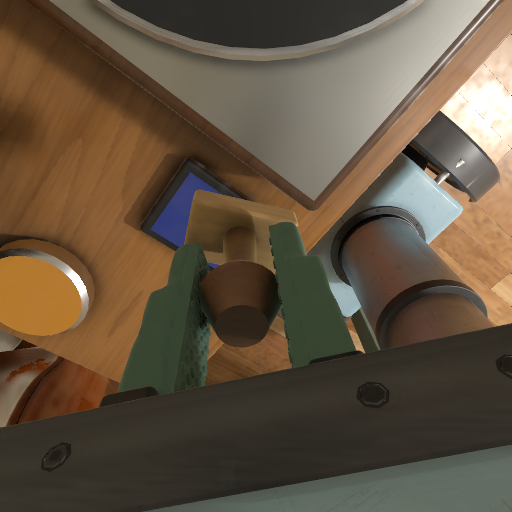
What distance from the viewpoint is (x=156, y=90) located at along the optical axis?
0.192 meters

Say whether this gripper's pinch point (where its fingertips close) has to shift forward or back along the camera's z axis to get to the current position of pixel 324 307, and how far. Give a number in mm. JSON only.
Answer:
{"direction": "back", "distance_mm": 56}

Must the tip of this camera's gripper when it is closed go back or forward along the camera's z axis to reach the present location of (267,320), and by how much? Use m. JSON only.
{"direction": "back", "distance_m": 0.040}

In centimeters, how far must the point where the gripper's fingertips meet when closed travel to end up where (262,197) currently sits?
13.5

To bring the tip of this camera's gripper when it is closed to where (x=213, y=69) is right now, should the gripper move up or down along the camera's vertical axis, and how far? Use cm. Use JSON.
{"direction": "up", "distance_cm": 9.1}

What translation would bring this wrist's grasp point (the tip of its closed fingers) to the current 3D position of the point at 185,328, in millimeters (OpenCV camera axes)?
(-13, 20, -48)

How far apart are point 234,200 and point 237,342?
68 mm

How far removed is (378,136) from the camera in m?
0.208

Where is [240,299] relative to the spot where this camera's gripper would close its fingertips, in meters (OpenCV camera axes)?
(0.002, 0.013, -0.042)

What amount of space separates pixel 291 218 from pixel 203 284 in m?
0.056

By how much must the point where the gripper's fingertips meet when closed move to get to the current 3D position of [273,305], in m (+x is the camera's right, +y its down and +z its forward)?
(0.012, 0.016, -0.035)

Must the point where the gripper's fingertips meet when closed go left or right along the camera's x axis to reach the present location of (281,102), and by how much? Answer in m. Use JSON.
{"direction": "right", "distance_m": 0.019}

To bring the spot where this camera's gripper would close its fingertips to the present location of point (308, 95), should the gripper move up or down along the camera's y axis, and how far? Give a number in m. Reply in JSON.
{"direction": "up", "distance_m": 0.081}

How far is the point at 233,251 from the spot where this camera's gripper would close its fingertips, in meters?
0.011

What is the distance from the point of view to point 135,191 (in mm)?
273

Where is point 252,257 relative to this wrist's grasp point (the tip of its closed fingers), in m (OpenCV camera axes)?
(0.005, 0.001, -0.011)

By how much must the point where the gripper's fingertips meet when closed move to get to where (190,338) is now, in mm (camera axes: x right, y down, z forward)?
(-12, 23, -47)

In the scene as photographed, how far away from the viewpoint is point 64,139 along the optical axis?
0.254 metres

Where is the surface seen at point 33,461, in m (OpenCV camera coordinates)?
(-0.035, 0.033, 0.061)
